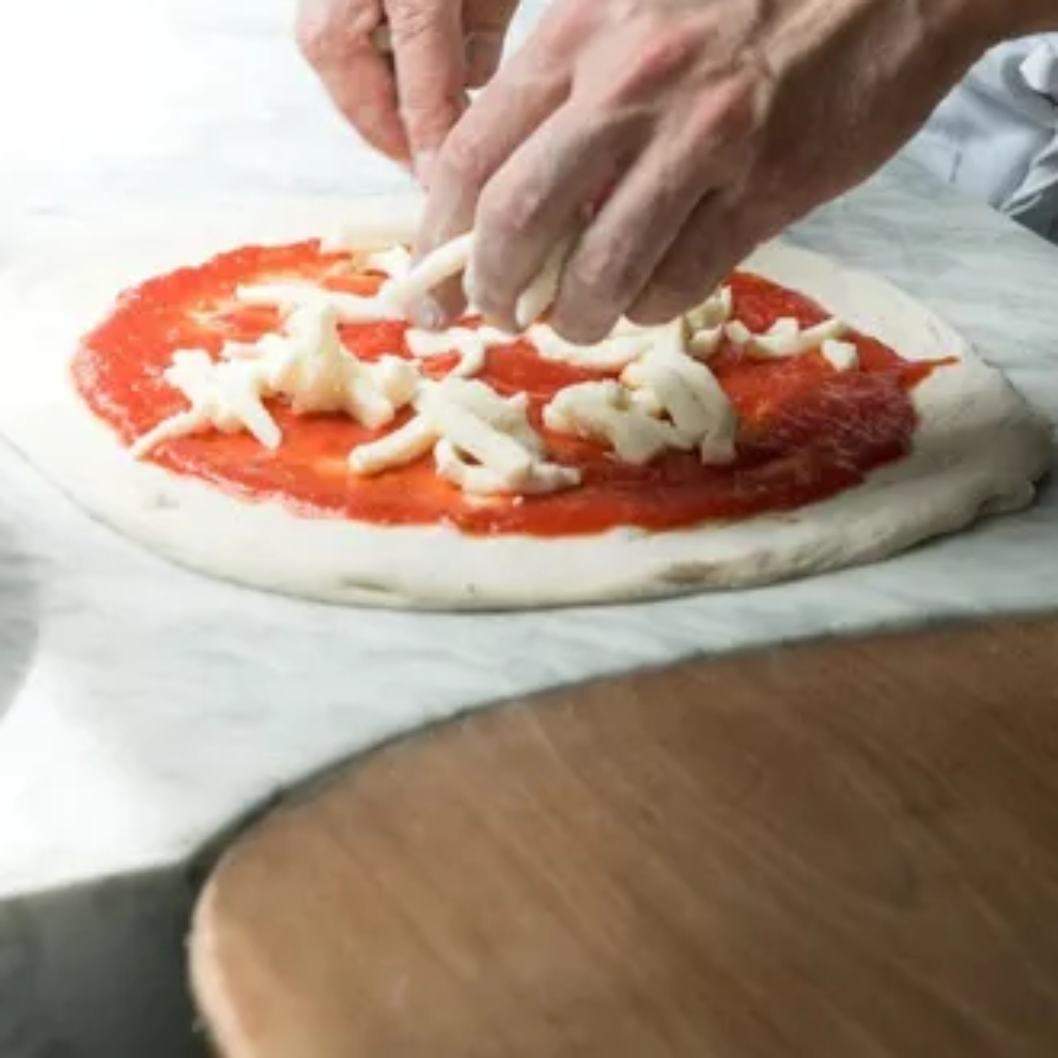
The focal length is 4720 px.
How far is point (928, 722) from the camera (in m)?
1.232
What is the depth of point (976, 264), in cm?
152.6
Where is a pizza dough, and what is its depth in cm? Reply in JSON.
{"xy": [466, 565], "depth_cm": 129.1}
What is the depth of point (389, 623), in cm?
126.9
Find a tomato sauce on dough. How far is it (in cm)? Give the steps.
Pixel: (665, 492)
Opposite edges: (75, 376), (908, 447)
Apparent size = √((908 − 75)² + (447 − 376)²) = 836 px
True size ≈ 24.3 cm
Distance from the camera = focal length × true size ÷ apparent size = 4720 × 24.3 ÷ 836 = 137.2 cm
